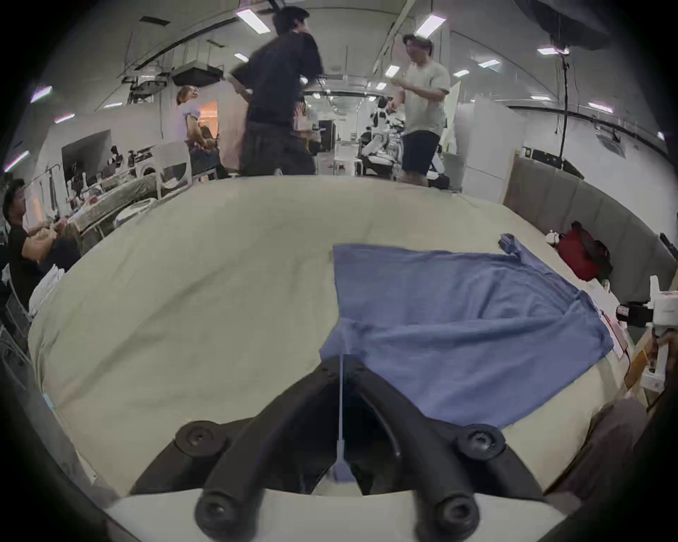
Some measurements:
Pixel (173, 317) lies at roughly 8.3in from the camera.
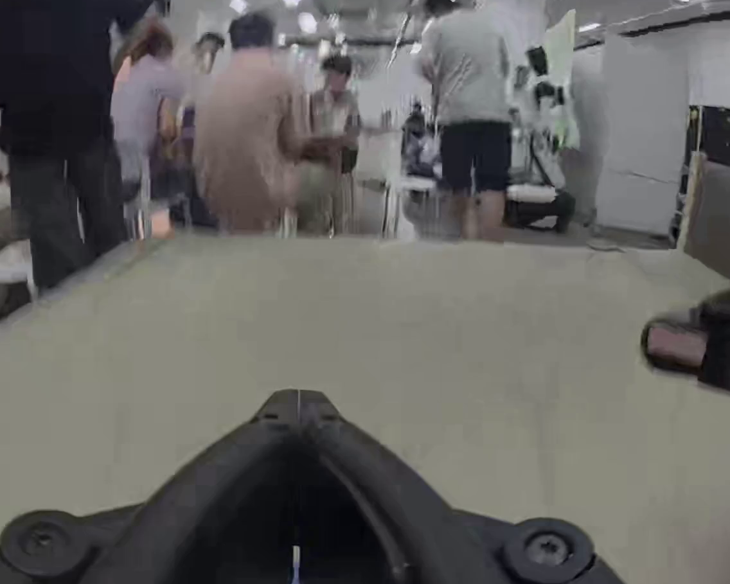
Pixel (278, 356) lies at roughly 21.8in from the camera.
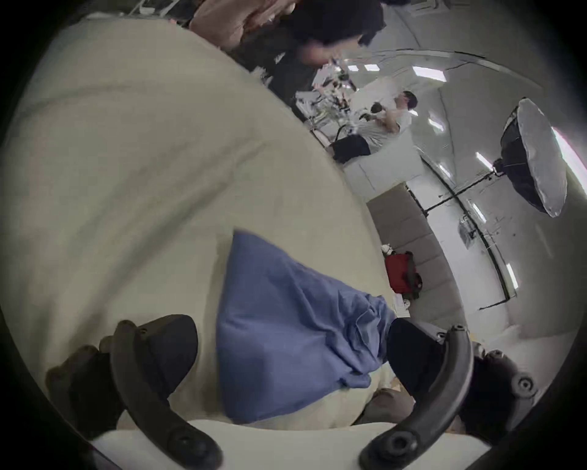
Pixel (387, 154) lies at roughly 106.9in from the camera.
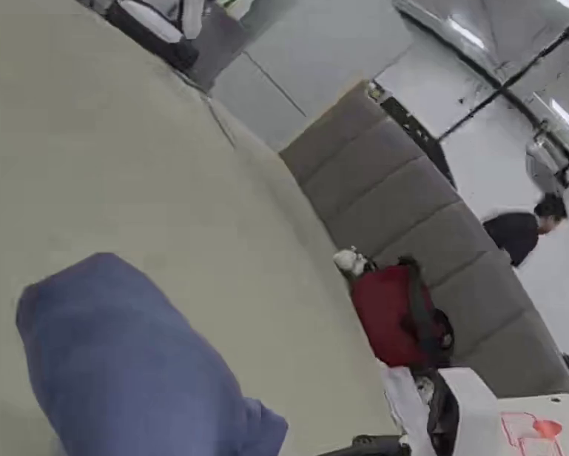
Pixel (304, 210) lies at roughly 43.2in from the camera.
